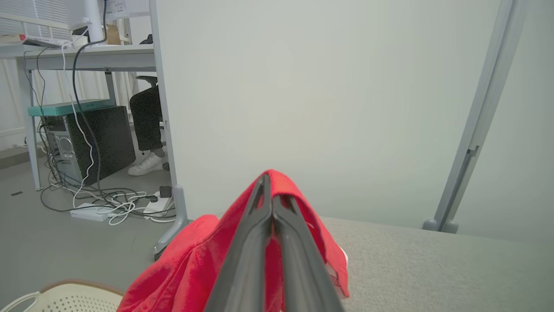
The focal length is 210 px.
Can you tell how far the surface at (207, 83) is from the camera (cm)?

The surface at (207, 83) appears at a camera distance of 70.4 centimeters.

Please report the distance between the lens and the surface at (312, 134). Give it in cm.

In this image, the depth of the surface at (312, 134) is roughly 69.6 centimeters.

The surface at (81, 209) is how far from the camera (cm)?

In this image, the depth of the surface at (81, 209) is roughly 110.9 centimeters.

